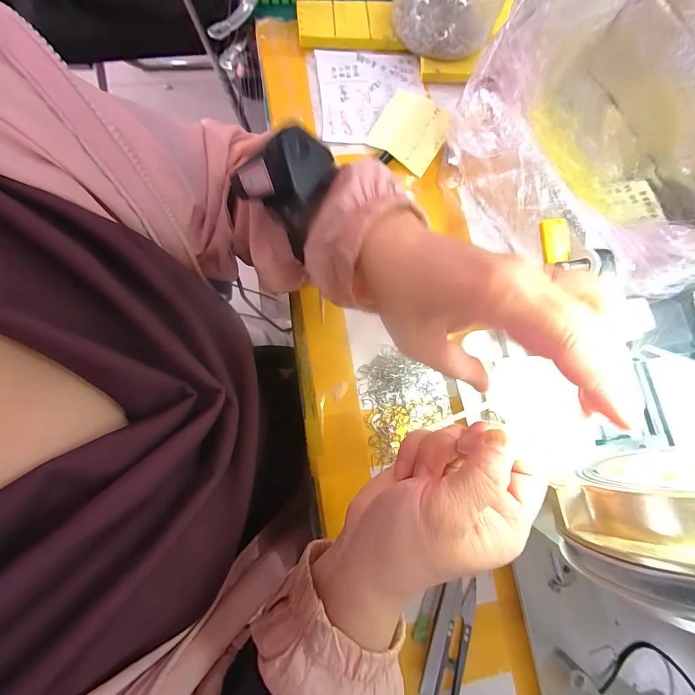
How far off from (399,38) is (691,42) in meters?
0.270

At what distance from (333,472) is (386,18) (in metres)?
0.511

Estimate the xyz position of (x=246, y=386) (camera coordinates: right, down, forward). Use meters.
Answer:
(-0.076, 0.029, 0.255)

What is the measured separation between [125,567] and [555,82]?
49.3 cm

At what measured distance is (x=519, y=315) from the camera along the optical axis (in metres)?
0.132

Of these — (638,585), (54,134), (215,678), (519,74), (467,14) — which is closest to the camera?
(638,585)

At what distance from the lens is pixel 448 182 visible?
13.28 inches

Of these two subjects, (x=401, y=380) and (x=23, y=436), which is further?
(x=401, y=380)

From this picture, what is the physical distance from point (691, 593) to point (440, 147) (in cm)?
38.2

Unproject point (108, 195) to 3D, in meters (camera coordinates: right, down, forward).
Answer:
(-0.134, -0.085, 0.188)

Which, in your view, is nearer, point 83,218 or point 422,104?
point 83,218

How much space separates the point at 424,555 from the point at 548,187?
0.920 ft

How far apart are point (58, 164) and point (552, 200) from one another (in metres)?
0.324

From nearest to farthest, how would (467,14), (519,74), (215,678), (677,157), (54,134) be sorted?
(54,134)
(215,678)
(519,74)
(677,157)
(467,14)

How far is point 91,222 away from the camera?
170 millimetres

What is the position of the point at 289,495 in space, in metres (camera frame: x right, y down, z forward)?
(-0.074, 0.188, 0.426)

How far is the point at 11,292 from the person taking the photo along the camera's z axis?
152 mm

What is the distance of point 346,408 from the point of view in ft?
0.970

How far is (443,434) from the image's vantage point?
188mm

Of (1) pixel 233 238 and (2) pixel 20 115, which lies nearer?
(2) pixel 20 115

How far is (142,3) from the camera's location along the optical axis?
2.715 ft

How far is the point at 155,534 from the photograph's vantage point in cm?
17.8

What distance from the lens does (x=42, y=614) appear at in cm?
13.9
